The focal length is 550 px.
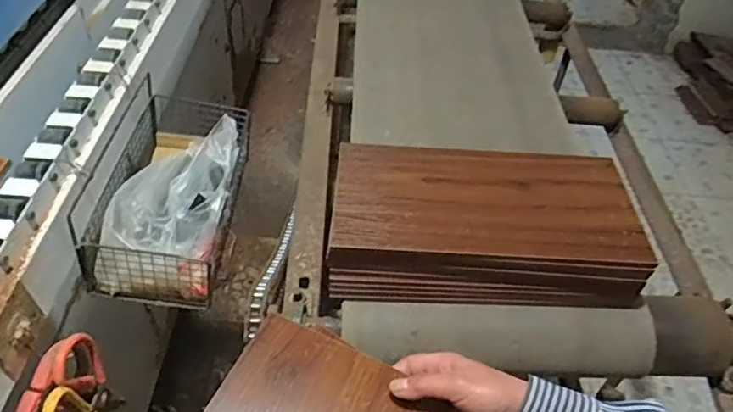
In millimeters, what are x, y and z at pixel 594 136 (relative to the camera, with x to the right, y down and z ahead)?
(471, -145, 1144)

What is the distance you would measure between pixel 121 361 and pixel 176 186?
2.010 feet

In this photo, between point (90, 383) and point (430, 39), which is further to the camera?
point (430, 39)

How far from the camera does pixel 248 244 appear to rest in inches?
66.15

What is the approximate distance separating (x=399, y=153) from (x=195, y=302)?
0.338 m

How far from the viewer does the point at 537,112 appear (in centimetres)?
111.7

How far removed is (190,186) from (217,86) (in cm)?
96.5

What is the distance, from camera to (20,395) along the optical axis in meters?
0.489

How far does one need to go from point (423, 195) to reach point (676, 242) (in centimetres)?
53.5

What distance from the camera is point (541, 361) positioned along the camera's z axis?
727 mm

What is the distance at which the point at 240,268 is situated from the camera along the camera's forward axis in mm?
1613

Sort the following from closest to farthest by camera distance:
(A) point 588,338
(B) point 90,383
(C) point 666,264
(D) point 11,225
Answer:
(D) point 11,225
(B) point 90,383
(A) point 588,338
(C) point 666,264

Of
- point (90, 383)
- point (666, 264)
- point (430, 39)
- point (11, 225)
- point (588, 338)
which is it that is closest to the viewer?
point (11, 225)

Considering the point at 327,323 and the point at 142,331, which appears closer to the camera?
the point at 327,323

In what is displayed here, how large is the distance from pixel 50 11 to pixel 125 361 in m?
0.697

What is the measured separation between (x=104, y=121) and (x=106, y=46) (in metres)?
0.114

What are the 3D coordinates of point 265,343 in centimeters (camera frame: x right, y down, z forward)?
(-9.6, 13.2, 52.8)

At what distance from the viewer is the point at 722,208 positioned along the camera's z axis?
223.3cm

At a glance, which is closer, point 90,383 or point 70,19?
point 90,383

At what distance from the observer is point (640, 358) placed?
0.734m

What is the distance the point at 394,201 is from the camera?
706 mm

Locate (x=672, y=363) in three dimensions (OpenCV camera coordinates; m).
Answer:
(0.412, 0.212, 0.745)

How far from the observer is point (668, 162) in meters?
2.451
